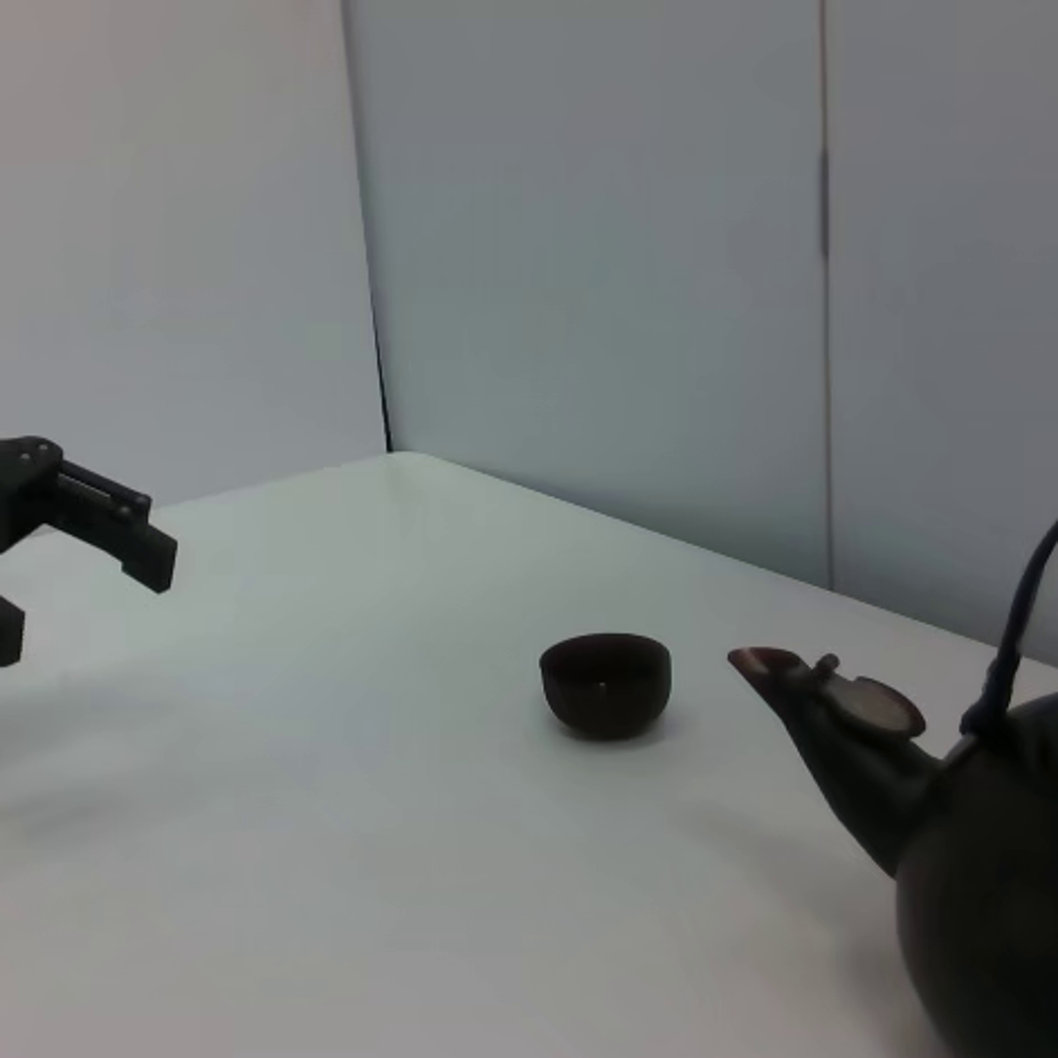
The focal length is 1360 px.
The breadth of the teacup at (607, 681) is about 5cm.
